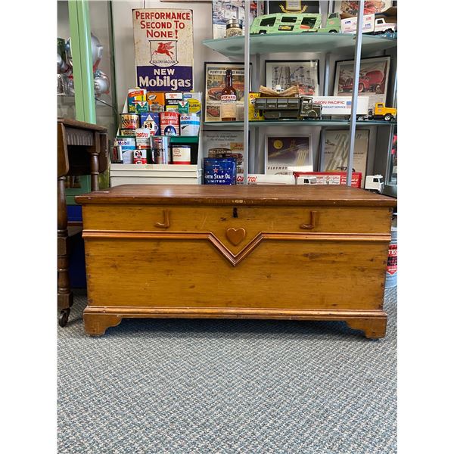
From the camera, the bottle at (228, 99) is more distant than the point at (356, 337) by 0.7 meters.
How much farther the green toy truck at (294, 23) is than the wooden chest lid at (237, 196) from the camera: 0.7 meters.
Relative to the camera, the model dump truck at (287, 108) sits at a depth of 2.8 meters.
